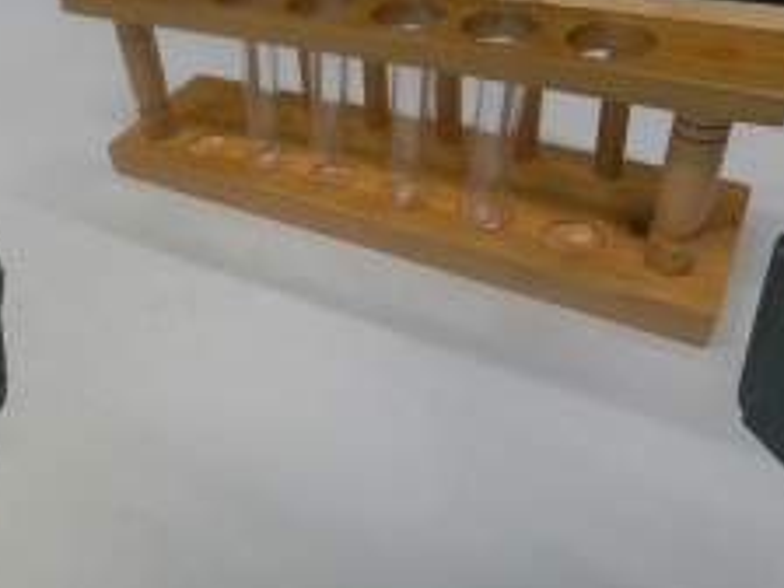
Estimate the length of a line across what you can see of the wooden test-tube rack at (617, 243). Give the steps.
Actual span ≈ 22.8 cm
Edge pixels: (142, 117), (743, 187)
Span in the image = √((743 - 142)² + (187 - 117)²) = 605 px
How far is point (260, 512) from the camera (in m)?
0.203
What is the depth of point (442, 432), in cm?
21.4
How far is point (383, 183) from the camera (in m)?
0.285
